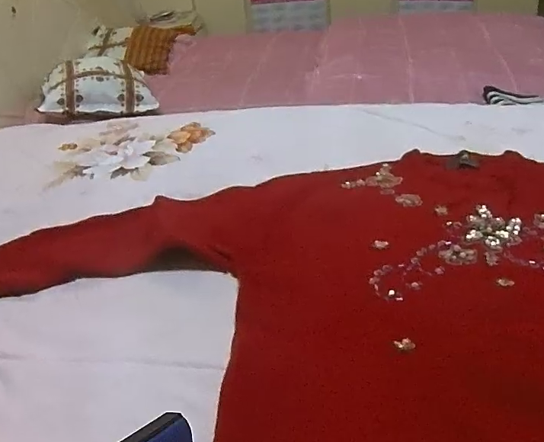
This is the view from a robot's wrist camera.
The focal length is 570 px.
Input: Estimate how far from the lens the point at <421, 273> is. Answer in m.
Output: 0.473 meters
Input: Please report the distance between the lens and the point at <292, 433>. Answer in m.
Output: 0.359 meters
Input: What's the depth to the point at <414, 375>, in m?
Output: 0.383 meters
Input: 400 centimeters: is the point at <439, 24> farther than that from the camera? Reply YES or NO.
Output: NO
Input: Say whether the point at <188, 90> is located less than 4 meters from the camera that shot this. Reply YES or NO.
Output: YES
